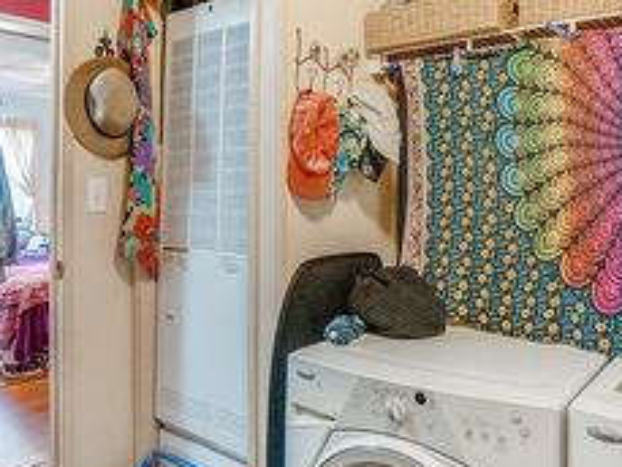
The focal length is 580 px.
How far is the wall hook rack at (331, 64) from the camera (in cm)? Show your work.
Edge pixels: (299, 28), (299, 92)
Physical size ~ 19.5 cm
Size in pixels = 92 - 28 = 64 px
Depth = focal length * physical size / size in pixels = 580 * 19.5 / 64 = 176.7 cm
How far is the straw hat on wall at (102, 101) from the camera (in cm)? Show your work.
Edge pixels: (101, 56), (102, 159)
Physical size ~ 33.4 cm
Size in pixels = sqrt((102 - 101)**2 + (159 - 56)**2) = 103 px
Depth = focal length * physical size / size in pixels = 580 * 33.4 / 103 = 188.1 cm
